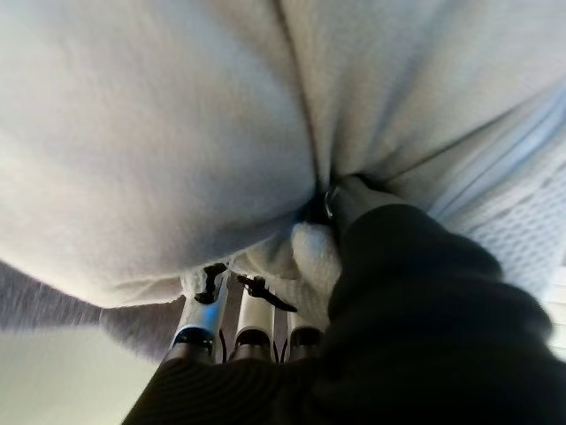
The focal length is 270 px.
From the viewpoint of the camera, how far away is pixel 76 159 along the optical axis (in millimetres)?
67

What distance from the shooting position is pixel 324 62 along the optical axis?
0.062 metres

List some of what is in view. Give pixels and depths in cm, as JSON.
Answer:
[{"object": "cushion", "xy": [159, 123], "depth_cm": 6.4}]

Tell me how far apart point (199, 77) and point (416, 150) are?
0.192 ft

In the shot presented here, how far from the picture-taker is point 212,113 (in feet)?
0.211

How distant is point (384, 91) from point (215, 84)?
0.040 metres

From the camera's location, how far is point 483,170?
2.75 inches

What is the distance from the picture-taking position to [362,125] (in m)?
0.072

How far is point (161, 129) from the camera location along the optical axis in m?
0.064

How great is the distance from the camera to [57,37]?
0.175 ft

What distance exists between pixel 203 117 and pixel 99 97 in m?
0.022

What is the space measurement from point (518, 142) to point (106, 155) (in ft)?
0.335

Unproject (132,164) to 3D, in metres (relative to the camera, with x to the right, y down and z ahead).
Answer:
(-0.036, -0.013, 0.069)

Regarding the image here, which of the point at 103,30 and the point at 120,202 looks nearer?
the point at 103,30

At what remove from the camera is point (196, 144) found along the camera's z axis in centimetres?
6.8

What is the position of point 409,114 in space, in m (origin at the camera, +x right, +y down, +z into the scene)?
(0.034, -0.026, 0.070)
